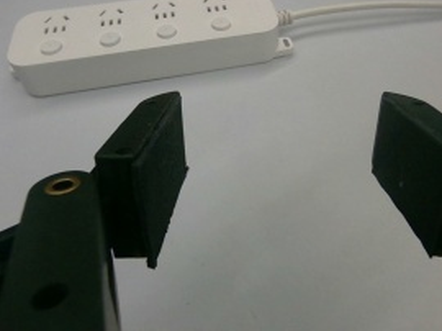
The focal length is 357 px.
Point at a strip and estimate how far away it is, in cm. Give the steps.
Location: (146, 36)
Edge pixels: (7, 59), (277, 17)
Span in the image = sqrt((277 - 7)**2 + (59 - 17)**2) = 273 px
Actual span ~ 20.1 cm
Depth = focal length * actual span / span in the image = 357 * 20.1 / 273 = 26.3 cm
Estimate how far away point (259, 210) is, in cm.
21.4
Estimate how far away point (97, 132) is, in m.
0.253
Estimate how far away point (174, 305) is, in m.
0.182
